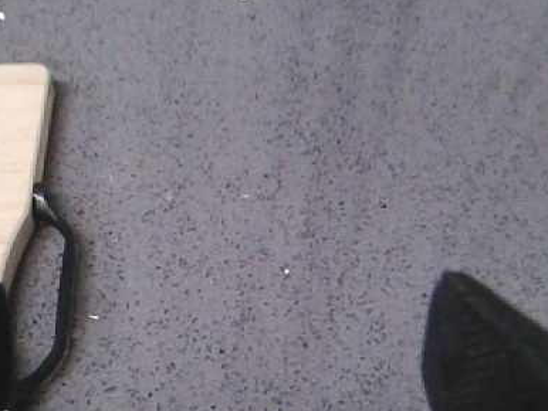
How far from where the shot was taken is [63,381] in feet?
0.932

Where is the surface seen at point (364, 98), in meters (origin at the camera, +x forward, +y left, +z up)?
(0.391, -0.051, 0.060)

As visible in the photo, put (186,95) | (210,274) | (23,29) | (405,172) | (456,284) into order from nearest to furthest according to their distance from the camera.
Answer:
(456,284) → (210,274) → (405,172) → (186,95) → (23,29)

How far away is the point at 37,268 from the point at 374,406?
0.156 meters

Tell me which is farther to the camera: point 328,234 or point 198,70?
point 198,70

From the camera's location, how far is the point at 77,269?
315mm

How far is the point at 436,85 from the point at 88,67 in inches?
7.91

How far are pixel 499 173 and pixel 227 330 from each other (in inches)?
6.43

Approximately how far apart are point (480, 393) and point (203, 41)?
0.343 m

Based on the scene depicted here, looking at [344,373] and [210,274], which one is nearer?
[344,373]

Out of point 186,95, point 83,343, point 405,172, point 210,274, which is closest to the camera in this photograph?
point 83,343

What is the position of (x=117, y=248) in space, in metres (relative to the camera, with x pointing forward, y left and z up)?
(0.322, 0.073, -0.020)

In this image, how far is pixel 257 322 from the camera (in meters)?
0.306

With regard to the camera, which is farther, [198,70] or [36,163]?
[198,70]

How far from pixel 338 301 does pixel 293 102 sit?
0.404ft

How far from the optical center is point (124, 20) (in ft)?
1.380

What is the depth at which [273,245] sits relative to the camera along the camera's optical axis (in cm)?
32.9

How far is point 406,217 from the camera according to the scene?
344 millimetres

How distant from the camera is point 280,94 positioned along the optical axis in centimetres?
39.0

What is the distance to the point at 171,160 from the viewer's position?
355 mm

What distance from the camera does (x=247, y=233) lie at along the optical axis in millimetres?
332

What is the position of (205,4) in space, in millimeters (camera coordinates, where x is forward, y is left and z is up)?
(435, 44, 129)

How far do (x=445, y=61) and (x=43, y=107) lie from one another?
23.1cm
